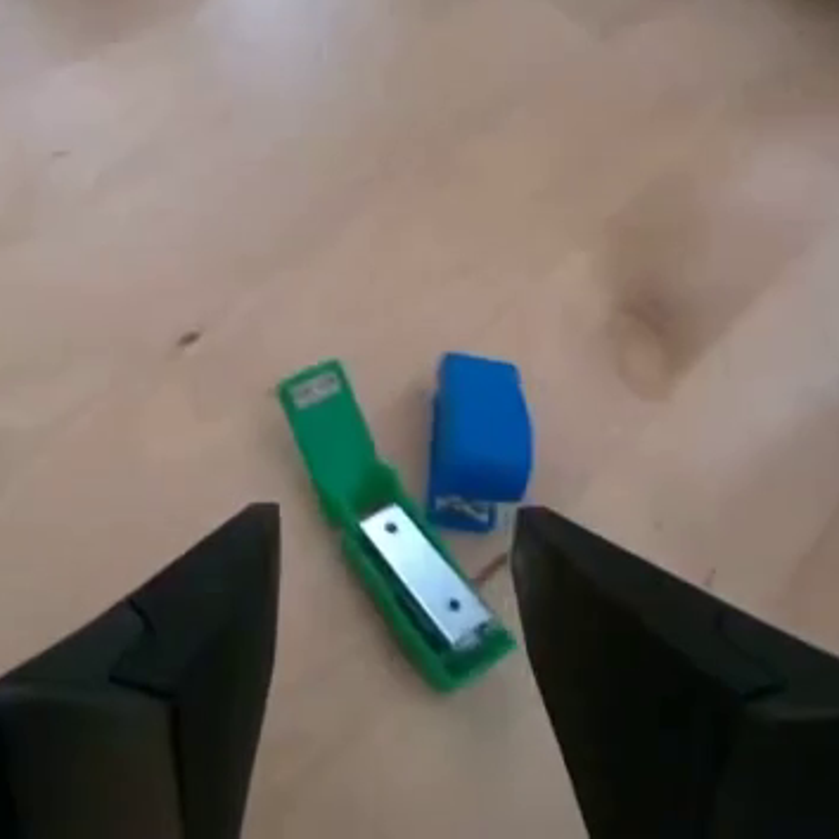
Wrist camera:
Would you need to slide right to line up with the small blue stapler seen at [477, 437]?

yes

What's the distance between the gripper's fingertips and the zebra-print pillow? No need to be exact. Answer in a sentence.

I can't answer that: there isn't a zebra-print pillow in the photo.

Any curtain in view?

no

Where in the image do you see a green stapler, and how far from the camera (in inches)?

[389, 562], 6 inches

